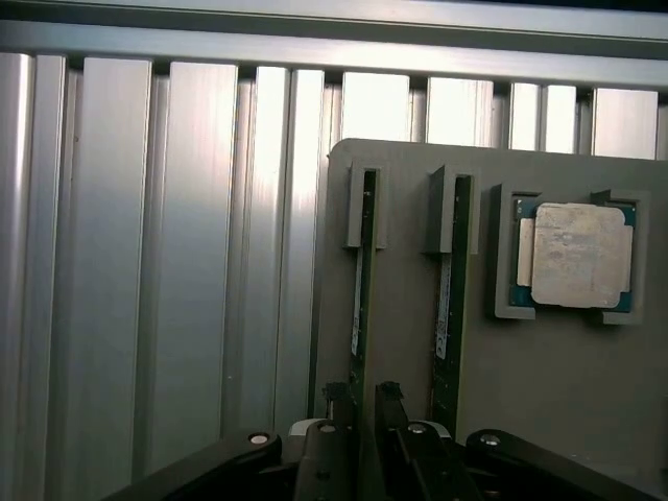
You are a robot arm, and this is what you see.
**Question:** Estimate the square silver processor's real width, not how big it looks in the image.
A) 0.074 m
B) 0.043 m
**Answer:** B) 0.043 m

**Question:** please estimate depth for the grey holder
A) 0.325 m
B) 0.184 m
**Answer:** B) 0.184 m

